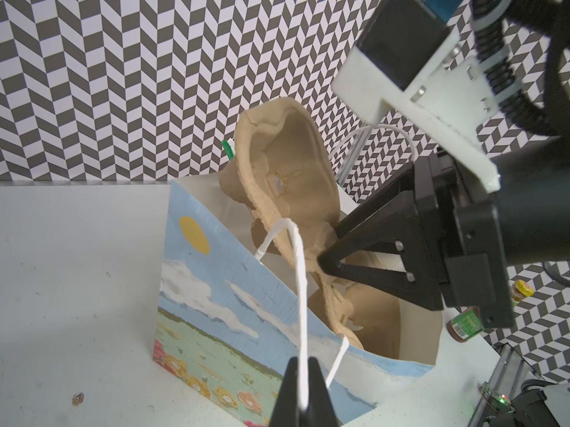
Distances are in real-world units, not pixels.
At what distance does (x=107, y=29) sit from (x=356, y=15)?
0.55 m

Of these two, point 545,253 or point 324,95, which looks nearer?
point 545,253

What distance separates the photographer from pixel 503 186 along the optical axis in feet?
0.36

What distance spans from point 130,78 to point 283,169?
42.4 centimetres

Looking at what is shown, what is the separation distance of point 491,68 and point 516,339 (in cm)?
82.5

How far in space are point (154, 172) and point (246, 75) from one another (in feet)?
0.99

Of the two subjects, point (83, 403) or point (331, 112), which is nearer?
point (83, 403)

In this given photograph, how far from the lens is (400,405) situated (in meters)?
0.38

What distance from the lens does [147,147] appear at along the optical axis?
54.7cm

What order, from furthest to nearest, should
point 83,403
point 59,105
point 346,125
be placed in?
point 346,125
point 59,105
point 83,403

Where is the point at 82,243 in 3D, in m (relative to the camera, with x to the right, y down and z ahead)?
(-0.332, 0.049, 0.405)

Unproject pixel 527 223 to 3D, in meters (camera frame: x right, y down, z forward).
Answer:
(0.111, 0.004, 0.103)

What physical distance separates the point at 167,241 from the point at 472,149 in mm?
177

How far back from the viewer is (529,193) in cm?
10.2

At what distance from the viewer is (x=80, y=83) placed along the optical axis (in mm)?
439

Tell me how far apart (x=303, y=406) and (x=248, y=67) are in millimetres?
623

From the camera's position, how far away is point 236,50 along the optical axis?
0.53 metres

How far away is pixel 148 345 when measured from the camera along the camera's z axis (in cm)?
32.5

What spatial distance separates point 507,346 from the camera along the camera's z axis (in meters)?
0.60

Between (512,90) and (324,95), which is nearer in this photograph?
(512,90)

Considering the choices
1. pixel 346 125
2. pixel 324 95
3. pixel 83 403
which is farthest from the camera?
pixel 346 125

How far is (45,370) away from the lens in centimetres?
27.5

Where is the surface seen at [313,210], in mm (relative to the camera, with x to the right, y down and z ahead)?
(27, -1, 213)
